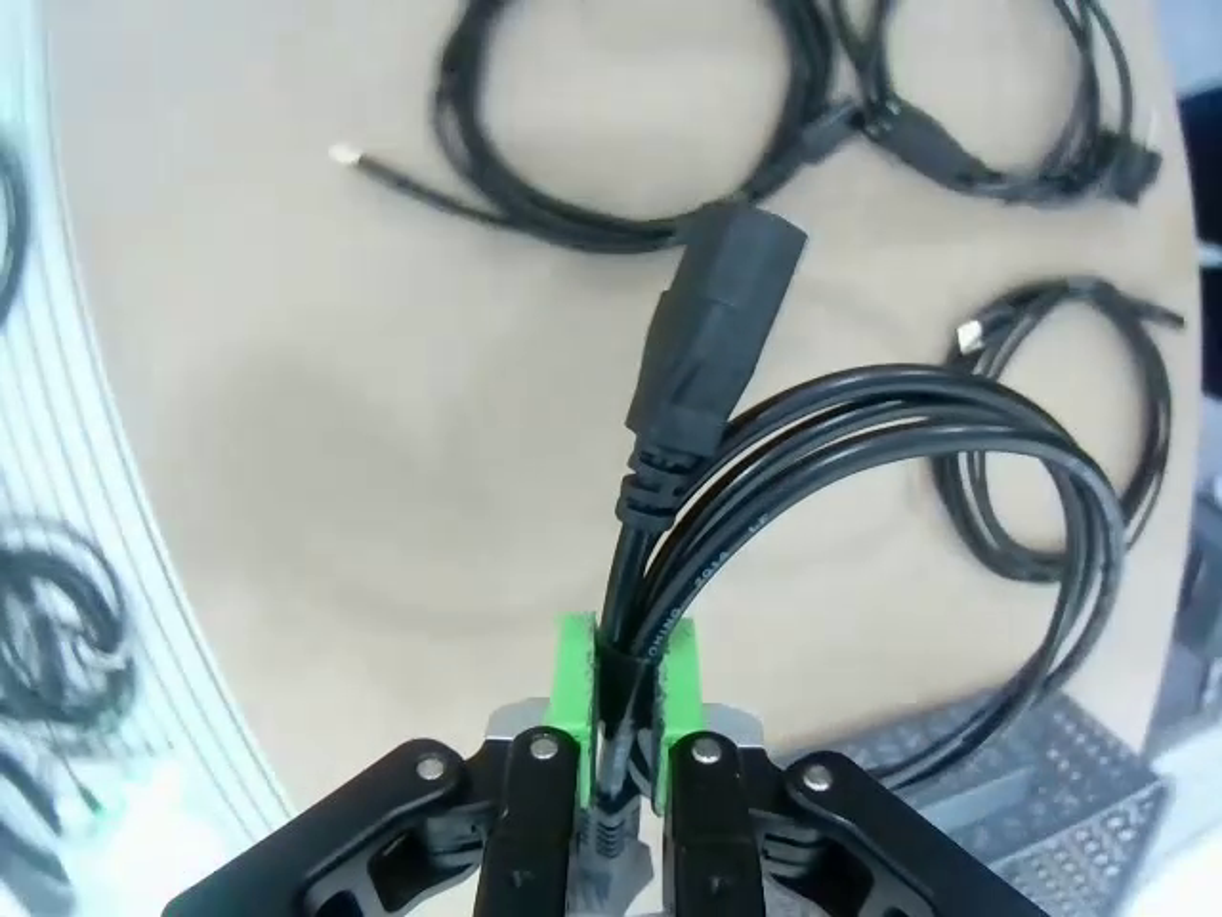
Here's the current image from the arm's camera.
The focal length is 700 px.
Planning a pinch grasp: is the chunky black connector at (x=715, y=316) narrower than the 4.1 centimetres finger gap?
[a] Yes [b] No
a
Sanity check: how long is the chunky black connector at (x=715, y=316) really?
[a] 4 centimetres [b] 9 centimetres
a
What distance is the chunky black connector at (x=715, y=316) from the camera at?
[a] 1 centimetre [b] 5 centimetres [c] 11 centimetres [d] 3 centimetres
c
